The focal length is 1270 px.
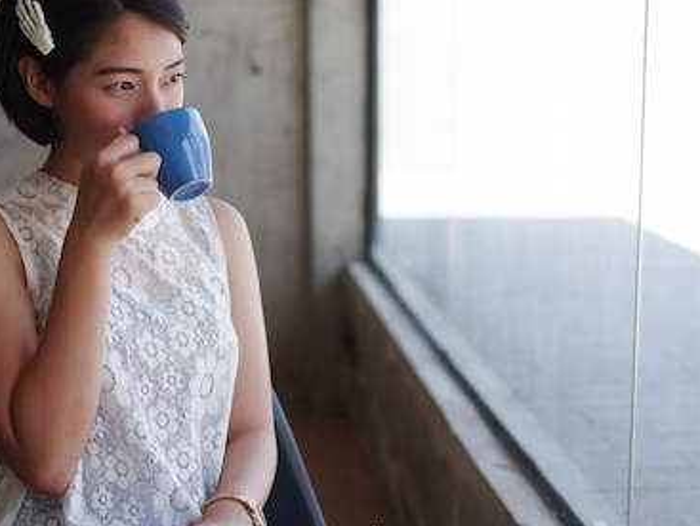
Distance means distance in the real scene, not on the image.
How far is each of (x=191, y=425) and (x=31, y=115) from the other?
431 mm

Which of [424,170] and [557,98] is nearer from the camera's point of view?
[557,98]

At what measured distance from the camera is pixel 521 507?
220cm

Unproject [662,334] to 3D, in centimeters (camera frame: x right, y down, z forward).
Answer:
(46, 11, 189)

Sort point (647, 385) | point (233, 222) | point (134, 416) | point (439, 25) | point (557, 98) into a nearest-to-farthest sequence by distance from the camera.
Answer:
point (134, 416) → point (233, 222) → point (647, 385) → point (557, 98) → point (439, 25)

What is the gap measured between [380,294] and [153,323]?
8.57ft

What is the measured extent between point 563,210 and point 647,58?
57cm

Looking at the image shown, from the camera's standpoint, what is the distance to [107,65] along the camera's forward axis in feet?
4.66

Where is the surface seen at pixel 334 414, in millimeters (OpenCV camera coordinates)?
(-55, 547, 4613)

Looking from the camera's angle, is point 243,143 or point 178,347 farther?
point 243,143

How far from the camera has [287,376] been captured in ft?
15.2

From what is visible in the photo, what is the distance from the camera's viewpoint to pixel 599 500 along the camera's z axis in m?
2.12

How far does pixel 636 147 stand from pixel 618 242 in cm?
20

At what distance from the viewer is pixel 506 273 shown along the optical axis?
2.87 m

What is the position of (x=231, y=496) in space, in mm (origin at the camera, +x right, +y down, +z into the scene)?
(-131, 258, 1415)

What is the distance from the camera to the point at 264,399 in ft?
5.21

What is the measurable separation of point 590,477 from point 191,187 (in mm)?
1109

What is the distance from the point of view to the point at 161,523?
1.38 metres

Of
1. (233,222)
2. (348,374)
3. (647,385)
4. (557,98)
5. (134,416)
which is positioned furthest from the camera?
(348,374)

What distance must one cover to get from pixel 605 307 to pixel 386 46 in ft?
7.29

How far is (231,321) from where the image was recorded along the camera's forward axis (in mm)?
1572

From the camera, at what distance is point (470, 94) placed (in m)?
3.16

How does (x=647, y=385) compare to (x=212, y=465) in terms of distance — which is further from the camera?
(x=647, y=385)
